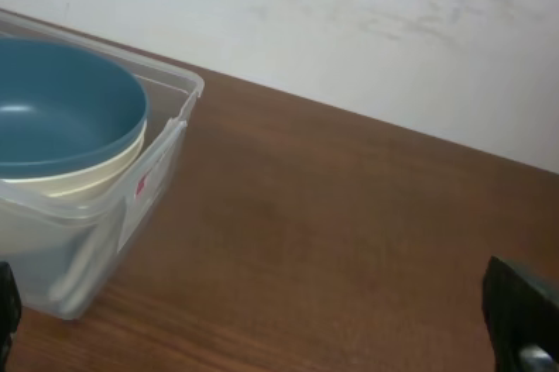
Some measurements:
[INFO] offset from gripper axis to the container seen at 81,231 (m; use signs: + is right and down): -0.08, 0.07
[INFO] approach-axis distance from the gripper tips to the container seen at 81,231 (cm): 11
